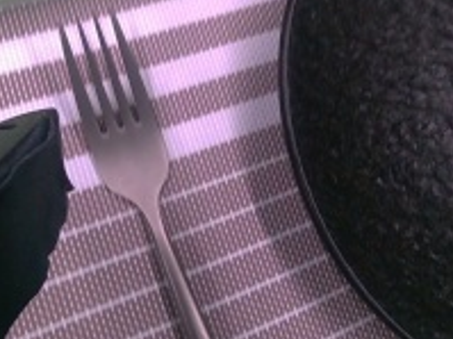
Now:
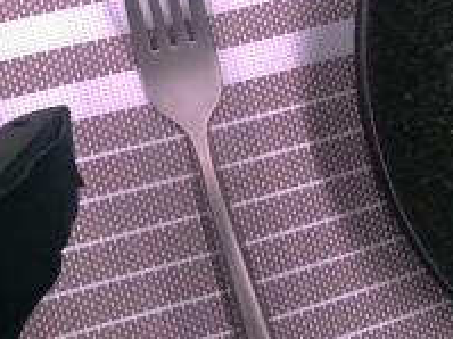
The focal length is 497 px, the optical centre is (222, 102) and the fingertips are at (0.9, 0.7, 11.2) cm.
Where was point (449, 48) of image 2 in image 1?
[364, 108]
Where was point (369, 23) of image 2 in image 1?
[291, 93]
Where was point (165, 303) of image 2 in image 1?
out of view
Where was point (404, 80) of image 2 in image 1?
[328, 139]
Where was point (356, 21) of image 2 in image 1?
[280, 92]
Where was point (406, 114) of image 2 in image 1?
[334, 169]
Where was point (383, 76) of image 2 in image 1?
[309, 137]
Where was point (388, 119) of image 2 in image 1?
[318, 175]
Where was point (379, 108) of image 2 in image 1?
[308, 165]
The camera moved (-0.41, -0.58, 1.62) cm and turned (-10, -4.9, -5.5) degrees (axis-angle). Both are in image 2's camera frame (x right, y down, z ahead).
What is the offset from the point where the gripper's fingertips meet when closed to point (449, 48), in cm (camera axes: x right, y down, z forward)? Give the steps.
In image 1: (364, 108)
Lens distortion: small
With the camera's turn undone = (364, 108) rotated by (10, 4.9, 5.5) degrees = (416, 36)
Shift in x = 416 - 449 = -33 px
Pixels from centre = 416 - 222 = 194 px
Depth = (focal length · move right - pixels from centre · move ahead) / shift = (497 · (-0.41) - 194 · 1.62) / (-33) = (-203.77 - 314.28) / (-33) = -518.05 / (-33) = 15.7 cm
Right of the camera = (x - centre x) · depth / focal length = (449 - 222) · 15.7 / 497 = 7.2 cm
Down from the camera = (y - centre y) · depth / focal length = (48 - 102) · 15.7 / 497 = -1.7 cm
Offset = (right, down, depth) - fingertips = (7.2, -1.7, 15.7) - (0.9, 0.7, 11.2) = (6.3, -2.4, 4.5) cm
Between the fingers? no
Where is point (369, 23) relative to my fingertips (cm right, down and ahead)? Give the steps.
In image 1: (291, 93)
Lens distortion: small
With the camera's turn undone = (291, 93) rotated by (10, 4.9, 5.5) degrees = (341, 13)
Shift in x = 341 - 369 = -28 px
Pixels from centre = 341 - 222 = 119 px
Depth = (focal length · move right - pixels from centre · move ahead) / shift = (497 · (-0.41) - 119 · 1.62) / (-28) = (-203.77 - 192.78) / (-28) = -396.55 / (-28) = 14.2 cm
Right of the camera = (x - centre x) · depth / focal length = (369 - 222) · 14.2 / 497 = 4.2 cm
Down from the camera = (y - centre y) · depth / focal length = (23 - 102) · 14.2 / 497 = -2.3 cm
Offset = (right, down, depth) - fingertips = (4.2, -2.3, 14.2) - (0.9, 0.7, 11.2) = (3.3, -3.0, 3.0) cm
Between the fingers? no
